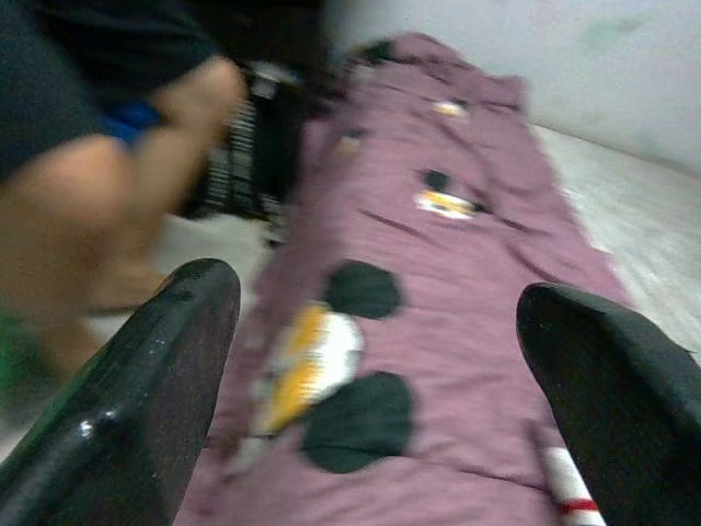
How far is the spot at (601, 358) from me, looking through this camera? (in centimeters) 7.1 centimeters
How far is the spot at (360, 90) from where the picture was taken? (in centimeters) 108.2 centimeters
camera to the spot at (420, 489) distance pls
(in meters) 0.302 meters
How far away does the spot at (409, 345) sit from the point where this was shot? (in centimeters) 41.7 centimeters
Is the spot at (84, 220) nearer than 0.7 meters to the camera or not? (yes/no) yes
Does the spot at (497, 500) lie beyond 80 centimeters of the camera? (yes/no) no
